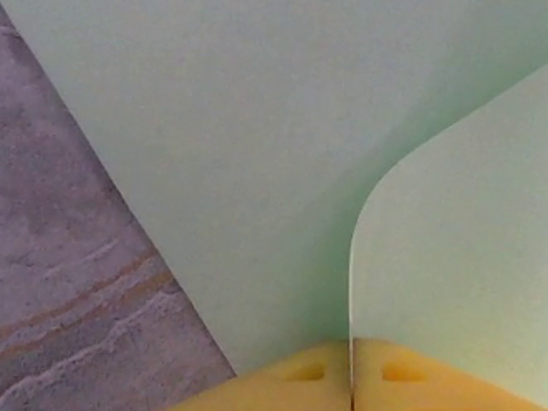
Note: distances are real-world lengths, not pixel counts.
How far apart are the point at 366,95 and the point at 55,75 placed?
0.043 metres

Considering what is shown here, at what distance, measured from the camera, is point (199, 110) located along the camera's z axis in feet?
0.294

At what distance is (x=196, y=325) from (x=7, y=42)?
0.044 m

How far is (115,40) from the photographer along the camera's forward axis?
0.284 ft

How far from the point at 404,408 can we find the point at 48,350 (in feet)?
0.151

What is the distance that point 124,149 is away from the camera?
0.289 feet

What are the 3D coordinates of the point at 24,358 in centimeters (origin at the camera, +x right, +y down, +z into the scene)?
(-3.1, 1.9, 8.8)

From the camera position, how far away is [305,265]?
0.095 m

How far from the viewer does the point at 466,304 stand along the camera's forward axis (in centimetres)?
10.0

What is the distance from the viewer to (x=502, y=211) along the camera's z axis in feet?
0.330

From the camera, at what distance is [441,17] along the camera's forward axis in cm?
9.6

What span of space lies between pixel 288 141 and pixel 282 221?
11mm

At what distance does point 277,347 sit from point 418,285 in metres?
0.023

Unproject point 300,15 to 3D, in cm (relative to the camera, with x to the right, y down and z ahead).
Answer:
(0.4, -2.7, 9.2)

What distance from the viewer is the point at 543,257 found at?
10.3 cm

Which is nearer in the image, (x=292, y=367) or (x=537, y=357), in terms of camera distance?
(x=292, y=367)

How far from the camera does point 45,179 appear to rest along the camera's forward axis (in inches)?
3.40

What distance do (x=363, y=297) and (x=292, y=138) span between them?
0.026 metres

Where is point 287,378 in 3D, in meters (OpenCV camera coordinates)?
(0.002, 0.021, 0.081)
